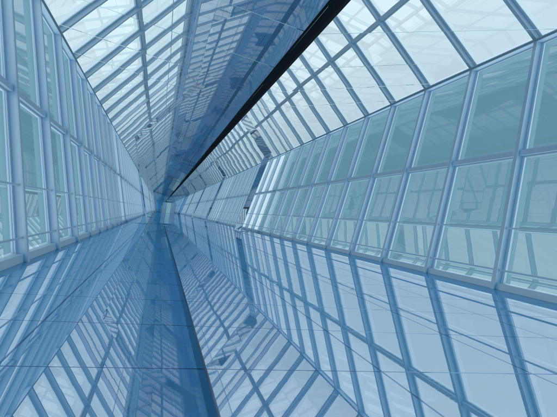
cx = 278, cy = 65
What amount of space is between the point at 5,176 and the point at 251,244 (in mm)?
12988

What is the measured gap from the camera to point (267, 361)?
8.70 feet

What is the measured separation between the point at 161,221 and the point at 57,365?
1138 inches

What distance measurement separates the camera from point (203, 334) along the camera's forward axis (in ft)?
10.2

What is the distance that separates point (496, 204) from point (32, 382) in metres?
45.2

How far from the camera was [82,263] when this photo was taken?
244 inches

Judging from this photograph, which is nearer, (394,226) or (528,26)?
(528,26)

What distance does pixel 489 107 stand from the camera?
1773 inches

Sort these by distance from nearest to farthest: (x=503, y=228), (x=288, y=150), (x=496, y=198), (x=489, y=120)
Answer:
(x=503, y=228), (x=288, y=150), (x=496, y=198), (x=489, y=120)

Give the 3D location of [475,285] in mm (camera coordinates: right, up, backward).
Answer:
(3202, -3599, -7500)

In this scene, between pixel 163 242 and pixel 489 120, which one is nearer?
pixel 163 242

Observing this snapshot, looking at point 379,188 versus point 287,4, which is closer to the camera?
point 287,4

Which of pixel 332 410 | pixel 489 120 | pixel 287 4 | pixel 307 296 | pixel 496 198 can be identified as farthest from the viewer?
pixel 489 120

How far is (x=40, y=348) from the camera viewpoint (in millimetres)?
2544

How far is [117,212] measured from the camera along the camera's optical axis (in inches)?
747

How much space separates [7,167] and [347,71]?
51.4 m

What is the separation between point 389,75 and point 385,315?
665 centimetres

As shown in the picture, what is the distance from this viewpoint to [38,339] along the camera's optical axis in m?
2.71

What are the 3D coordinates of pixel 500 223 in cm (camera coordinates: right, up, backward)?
(1945, -1395, -4041)

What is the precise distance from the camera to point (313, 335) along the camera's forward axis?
333cm

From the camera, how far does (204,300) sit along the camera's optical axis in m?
4.32

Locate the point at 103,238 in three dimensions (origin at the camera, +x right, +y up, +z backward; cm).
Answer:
(-416, -413, -1096)

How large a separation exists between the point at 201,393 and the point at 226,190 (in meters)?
42.6
